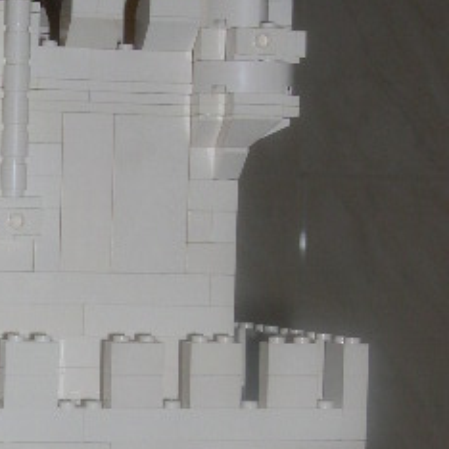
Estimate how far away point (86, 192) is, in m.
0.66
